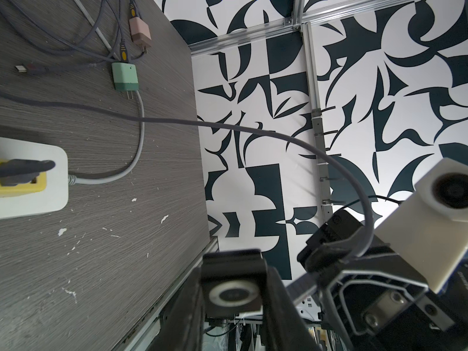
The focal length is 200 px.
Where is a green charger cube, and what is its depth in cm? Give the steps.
Pixel: (124, 72)
Edge pixels: (113, 78), (136, 75)
Apparent size = √((136 − 113)² + (78 − 75)²) = 23 px
True size ≈ 4.2 cm
Distance = focal length × true size ÷ apparent size = 200 × 4.2 ÷ 23 = 36.5 cm
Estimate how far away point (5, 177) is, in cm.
15.0
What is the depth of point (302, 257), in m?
0.194
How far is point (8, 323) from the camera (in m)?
0.200
